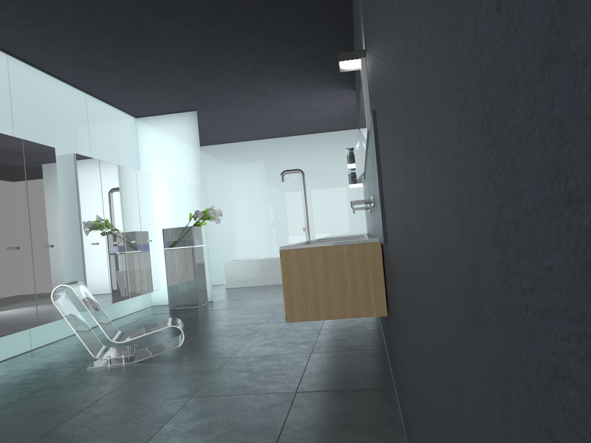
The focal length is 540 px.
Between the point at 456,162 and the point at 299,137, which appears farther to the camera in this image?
the point at 299,137

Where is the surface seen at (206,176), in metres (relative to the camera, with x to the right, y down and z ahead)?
(-2.39, -1.22, 14.59)

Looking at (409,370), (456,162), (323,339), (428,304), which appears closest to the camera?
(456,162)

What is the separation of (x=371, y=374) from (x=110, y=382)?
231cm

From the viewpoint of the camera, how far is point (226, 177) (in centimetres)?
1452

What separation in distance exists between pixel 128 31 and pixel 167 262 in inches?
178

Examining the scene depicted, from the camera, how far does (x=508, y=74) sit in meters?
0.52

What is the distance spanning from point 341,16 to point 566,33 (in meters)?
6.78

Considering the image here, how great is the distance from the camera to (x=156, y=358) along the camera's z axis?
564cm

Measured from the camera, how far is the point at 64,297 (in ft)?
19.0

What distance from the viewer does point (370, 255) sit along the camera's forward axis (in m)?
3.87

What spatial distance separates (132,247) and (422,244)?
8.39 m

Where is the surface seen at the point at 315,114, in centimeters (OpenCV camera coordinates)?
(43, -237, 1206)

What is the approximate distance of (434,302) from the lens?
1229 millimetres

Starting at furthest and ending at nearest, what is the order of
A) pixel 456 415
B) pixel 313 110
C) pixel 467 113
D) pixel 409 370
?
pixel 313 110 > pixel 409 370 > pixel 456 415 > pixel 467 113

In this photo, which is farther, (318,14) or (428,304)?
(318,14)

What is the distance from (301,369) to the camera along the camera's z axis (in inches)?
183

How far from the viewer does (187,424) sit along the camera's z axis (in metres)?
3.48

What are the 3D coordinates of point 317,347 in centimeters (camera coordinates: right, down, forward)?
(22, 128, 547)

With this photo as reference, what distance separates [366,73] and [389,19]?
2.23m

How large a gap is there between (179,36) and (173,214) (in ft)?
14.9

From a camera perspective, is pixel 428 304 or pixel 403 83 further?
pixel 403 83

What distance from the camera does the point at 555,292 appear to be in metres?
0.45
